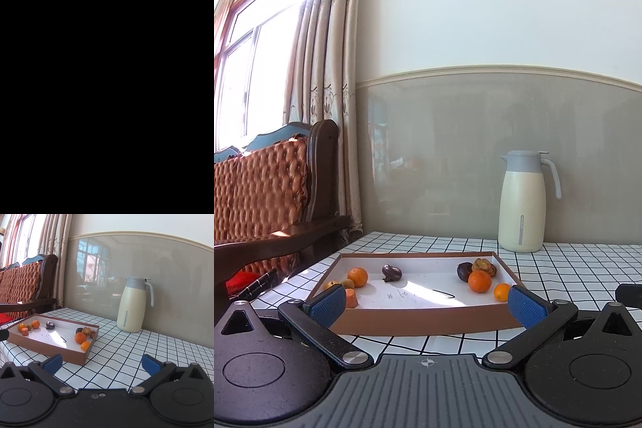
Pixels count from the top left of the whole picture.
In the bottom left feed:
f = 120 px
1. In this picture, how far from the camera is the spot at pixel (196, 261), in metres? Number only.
0.469
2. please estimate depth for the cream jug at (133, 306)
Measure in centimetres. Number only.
55.6
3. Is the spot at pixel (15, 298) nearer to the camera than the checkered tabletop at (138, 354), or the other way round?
checkered tabletop at (138, 354)
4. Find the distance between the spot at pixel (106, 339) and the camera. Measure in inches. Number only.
19.7
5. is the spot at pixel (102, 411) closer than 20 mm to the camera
no
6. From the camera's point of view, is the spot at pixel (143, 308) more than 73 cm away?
no
